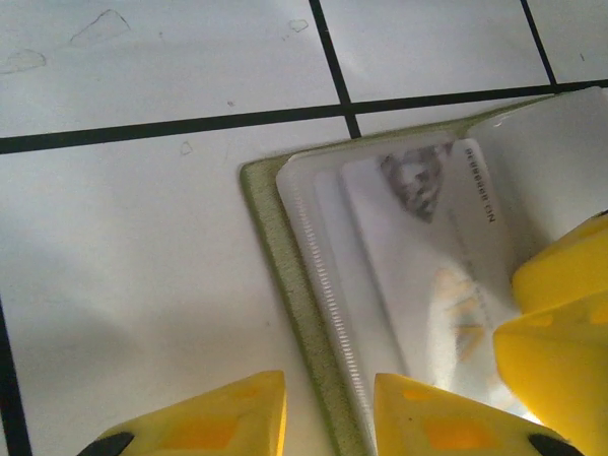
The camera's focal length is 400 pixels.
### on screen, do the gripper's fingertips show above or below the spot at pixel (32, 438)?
In the photo, the gripper's fingertips are above the spot at pixel (32, 438).

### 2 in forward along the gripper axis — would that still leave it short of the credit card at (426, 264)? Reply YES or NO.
NO.

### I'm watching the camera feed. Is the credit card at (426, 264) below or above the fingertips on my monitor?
The credit card at (426, 264) appears above the fingertips in the 2D image.

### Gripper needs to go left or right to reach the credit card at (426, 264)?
The answer is right.

